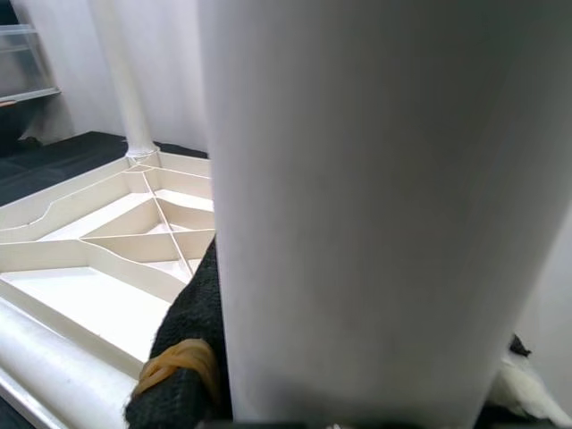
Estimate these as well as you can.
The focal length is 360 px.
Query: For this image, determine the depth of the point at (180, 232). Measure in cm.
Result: Estimated at 38.0 centimeters.
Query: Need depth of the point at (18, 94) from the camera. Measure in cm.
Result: Around 84.0 centimeters.
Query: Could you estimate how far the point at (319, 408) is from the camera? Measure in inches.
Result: 2.5 inches or so.
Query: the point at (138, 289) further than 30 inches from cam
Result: no
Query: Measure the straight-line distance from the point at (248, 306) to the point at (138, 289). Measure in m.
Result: That's roughly 0.291 meters.
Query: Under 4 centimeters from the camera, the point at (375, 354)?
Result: no
